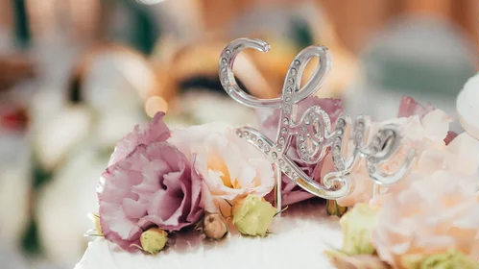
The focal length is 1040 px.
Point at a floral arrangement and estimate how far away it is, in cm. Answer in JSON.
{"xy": [379, 232], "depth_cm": 53.7}
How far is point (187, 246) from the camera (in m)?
0.613
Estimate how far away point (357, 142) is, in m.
0.575
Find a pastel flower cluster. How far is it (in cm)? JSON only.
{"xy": [433, 229], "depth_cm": 53.0}
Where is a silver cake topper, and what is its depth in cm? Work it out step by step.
Location: (314, 129)
Endpoints: (220, 56), (391, 184)
Size in pixels = √((391 - 220)² + (184 - 56)²) = 214 px
Actual size ≈ 12.5 cm
Distance from the camera = focal length · actual size / size in pixels = 1040 · 12.5 / 214 = 60.7 cm
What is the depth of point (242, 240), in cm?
62.0
